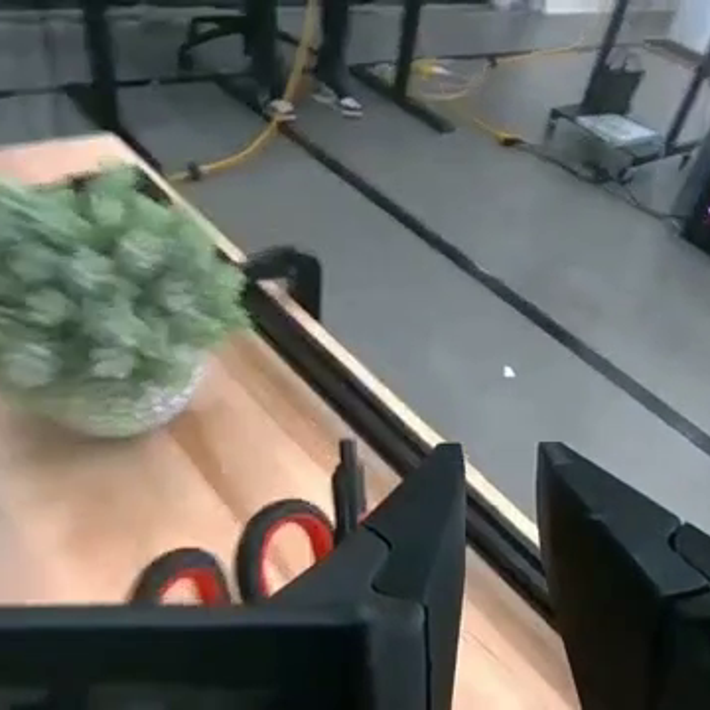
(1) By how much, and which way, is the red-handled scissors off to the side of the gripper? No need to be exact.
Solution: Left: 0.08 m.
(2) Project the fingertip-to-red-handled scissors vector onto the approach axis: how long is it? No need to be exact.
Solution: 0.05 m.
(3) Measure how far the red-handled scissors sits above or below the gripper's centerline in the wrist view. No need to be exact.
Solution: Down: 0.06 m.
